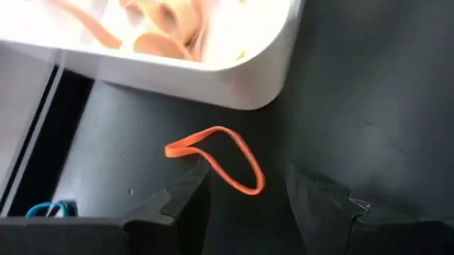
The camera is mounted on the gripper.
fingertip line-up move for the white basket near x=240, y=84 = 0.5 centimeters left / 3.9 centimeters up
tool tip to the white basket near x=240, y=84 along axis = 0.7 centimeters
